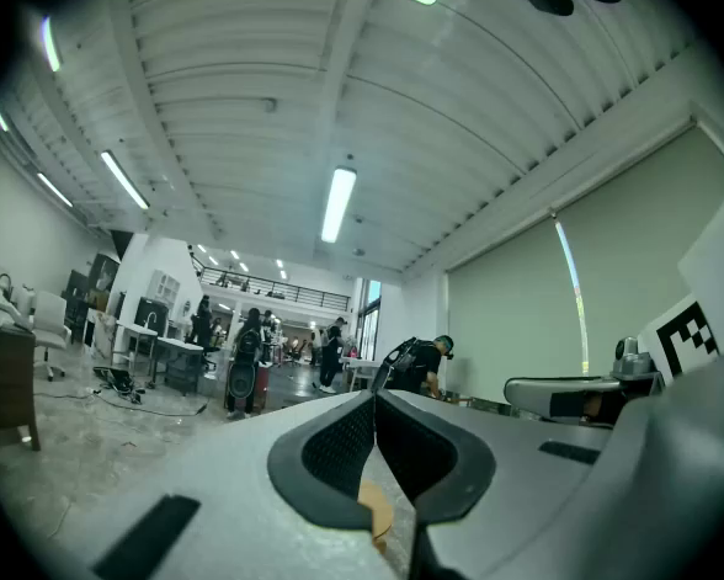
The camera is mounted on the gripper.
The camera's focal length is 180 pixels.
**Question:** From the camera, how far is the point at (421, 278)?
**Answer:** around 320.2 centimetres

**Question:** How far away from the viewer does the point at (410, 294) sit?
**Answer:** around 347.4 centimetres

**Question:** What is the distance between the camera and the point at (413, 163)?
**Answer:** around 156.8 centimetres

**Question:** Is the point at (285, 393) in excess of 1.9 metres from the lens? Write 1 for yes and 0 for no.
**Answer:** 1

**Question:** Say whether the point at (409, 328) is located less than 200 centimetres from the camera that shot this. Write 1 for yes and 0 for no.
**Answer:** 0

